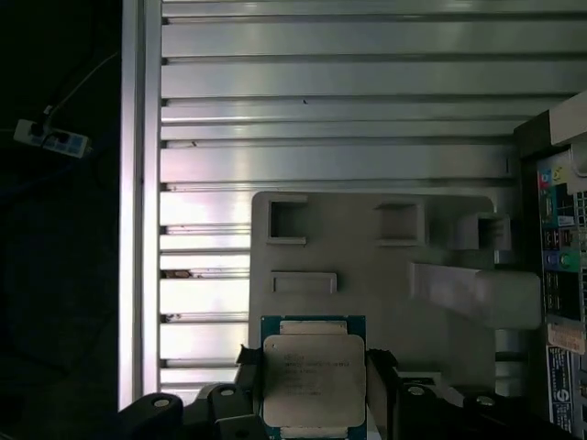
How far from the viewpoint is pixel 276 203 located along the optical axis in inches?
11.67

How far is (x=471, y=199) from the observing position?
0.33 meters

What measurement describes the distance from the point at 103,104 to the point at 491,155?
1208 millimetres

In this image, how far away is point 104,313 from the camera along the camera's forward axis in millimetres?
1127

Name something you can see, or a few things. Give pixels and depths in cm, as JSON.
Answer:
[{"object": "slatted table", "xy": [320, 91], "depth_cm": 33.8}, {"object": "grey fixture tray", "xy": [368, 266], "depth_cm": 32.1}]

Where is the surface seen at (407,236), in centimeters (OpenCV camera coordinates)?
(9.9, 1.0, 31.1)

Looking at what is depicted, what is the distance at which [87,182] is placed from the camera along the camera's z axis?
1149mm

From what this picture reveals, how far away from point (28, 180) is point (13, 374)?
61.0cm

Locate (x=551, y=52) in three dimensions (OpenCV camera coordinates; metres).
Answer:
(0.246, -0.163, 0.340)

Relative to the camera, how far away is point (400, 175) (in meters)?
0.33

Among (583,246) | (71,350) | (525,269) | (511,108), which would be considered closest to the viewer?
(583,246)

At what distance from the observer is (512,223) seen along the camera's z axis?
13.00 inches

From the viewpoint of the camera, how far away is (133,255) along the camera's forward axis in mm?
327

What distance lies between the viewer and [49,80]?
1184mm

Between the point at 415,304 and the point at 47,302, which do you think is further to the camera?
the point at 47,302

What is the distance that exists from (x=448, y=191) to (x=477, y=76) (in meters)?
0.11

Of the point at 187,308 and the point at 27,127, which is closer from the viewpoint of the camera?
the point at 187,308

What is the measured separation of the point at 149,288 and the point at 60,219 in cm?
101.6
